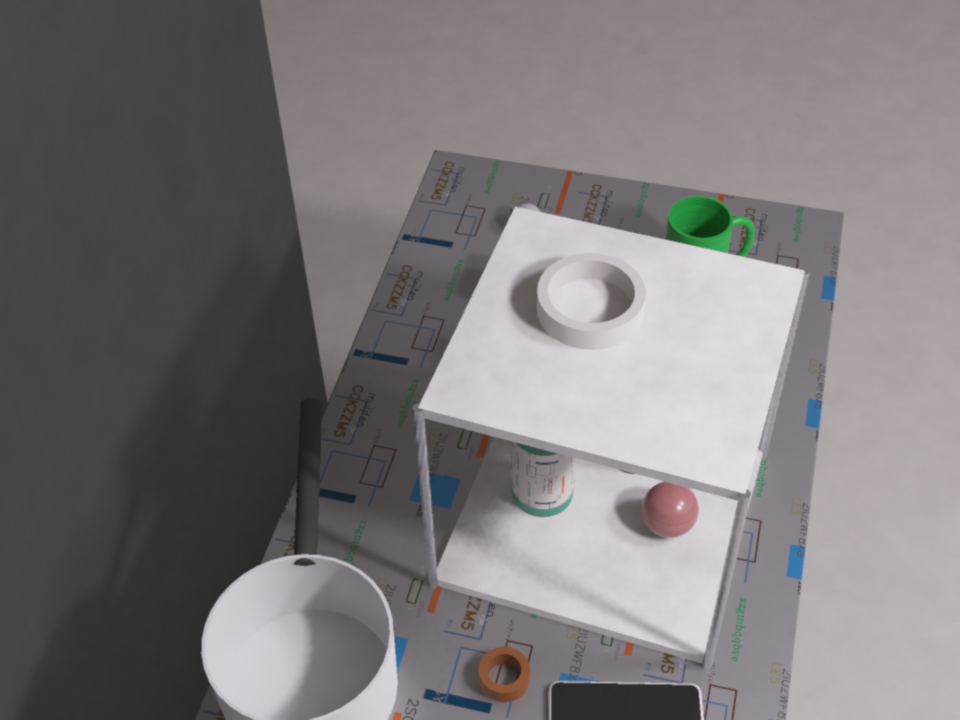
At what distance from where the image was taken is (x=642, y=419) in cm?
111.0

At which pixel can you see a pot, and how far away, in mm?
(302, 625), 1303 mm

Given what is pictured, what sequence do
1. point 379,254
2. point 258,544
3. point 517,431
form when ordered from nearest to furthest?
point 517,431 → point 258,544 → point 379,254

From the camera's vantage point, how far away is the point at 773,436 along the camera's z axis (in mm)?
1447

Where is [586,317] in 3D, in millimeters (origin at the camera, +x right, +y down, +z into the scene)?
(94, -38, 1186)

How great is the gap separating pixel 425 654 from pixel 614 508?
247 mm

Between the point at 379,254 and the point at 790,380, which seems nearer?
the point at 790,380

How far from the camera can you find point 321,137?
2.97 metres

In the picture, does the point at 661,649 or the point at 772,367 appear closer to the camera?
the point at 772,367

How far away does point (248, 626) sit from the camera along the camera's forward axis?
1.28 metres

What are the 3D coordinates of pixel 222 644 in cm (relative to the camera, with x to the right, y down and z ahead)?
(-23.9, 26.4, 124.5)

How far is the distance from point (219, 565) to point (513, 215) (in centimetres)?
84.9

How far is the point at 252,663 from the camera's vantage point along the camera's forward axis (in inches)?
50.27

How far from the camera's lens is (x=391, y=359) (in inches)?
60.23

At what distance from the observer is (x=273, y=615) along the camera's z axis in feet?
4.27

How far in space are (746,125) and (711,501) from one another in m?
1.75

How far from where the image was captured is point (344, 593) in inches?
50.37

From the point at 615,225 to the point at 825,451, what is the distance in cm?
89.7
